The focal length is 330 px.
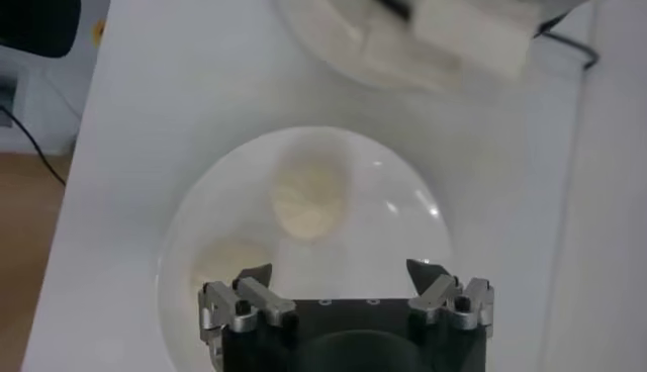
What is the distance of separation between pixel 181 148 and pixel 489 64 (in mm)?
281

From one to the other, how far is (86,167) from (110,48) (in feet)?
0.383

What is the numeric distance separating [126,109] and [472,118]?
0.406 m

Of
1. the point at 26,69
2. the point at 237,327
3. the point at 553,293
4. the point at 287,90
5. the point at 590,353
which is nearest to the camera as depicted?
the point at 237,327

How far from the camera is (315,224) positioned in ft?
1.207

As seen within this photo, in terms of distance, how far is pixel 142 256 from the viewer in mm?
324

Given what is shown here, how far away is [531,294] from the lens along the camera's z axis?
468mm

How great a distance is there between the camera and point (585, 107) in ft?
1.580

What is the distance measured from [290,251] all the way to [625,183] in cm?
42.8

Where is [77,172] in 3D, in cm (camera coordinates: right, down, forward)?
(-23.3, -1.9, 30.9)

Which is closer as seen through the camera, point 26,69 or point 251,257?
point 251,257

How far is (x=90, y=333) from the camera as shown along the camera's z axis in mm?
310

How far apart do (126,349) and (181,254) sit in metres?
0.105

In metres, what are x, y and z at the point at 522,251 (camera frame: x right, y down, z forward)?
(0.275, 0.083, 0.463)

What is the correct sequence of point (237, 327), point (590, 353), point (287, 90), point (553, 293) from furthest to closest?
point (553, 293)
point (590, 353)
point (287, 90)
point (237, 327)

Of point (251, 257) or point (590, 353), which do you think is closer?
point (251, 257)

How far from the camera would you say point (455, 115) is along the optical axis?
1.416ft

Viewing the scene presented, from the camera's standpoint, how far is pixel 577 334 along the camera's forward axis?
0.425 meters

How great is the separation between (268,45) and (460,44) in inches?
8.90

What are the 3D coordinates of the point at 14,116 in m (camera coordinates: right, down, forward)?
(-0.681, -0.165, 0.721)

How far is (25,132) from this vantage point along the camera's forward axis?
0.728 m

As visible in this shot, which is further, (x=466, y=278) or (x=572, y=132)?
(x=572, y=132)

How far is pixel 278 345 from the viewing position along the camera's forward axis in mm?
138
